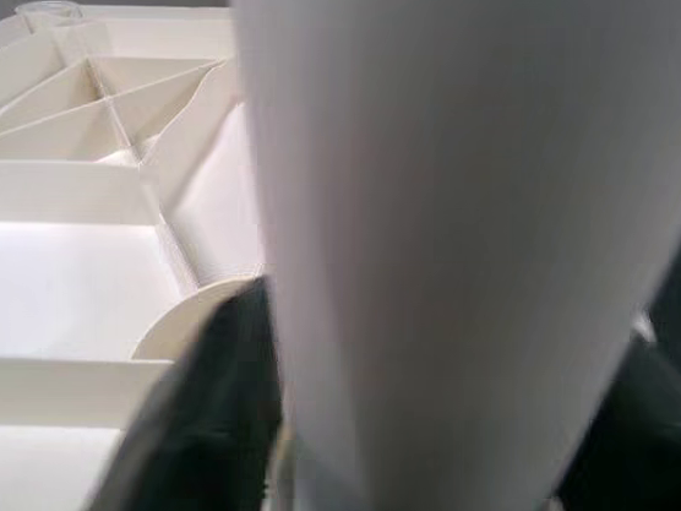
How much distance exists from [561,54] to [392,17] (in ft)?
0.047

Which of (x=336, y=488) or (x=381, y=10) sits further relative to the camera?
(x=336, y=488)

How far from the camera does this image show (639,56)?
4.0cm

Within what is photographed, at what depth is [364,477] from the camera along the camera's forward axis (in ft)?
0.196

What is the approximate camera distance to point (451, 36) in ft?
0.130

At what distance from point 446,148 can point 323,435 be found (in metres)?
0.038

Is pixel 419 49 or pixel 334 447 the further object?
pixel 334 447

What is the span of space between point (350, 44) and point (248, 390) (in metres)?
0.043

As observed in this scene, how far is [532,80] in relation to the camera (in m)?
0.040

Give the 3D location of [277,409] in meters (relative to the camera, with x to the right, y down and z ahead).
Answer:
(-0.009, 0.021, 0.069)

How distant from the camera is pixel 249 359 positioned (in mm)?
65

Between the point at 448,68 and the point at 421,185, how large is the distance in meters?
0.011

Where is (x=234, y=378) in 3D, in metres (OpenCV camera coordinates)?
(-0.013, 0.015, 0.063)

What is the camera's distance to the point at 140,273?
236 mm

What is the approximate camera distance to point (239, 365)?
0.211ft

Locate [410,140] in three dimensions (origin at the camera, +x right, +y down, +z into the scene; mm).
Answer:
(6, -10, 44)

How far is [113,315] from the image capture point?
212 mm

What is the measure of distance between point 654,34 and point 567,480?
0.172 ft

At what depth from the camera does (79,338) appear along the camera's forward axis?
199 millimetres

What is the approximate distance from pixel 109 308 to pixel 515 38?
0.702ft
